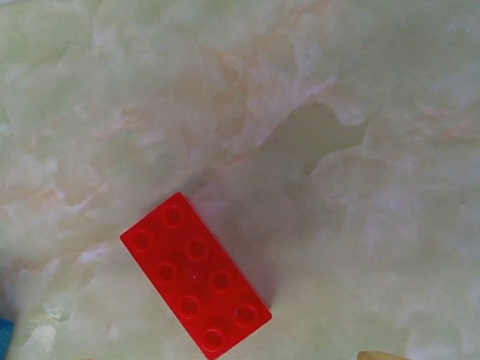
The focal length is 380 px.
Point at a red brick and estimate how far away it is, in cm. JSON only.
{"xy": [195, 275], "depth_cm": 15.4}
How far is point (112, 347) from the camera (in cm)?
17.6
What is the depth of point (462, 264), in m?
0.164
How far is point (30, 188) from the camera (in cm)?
18.2
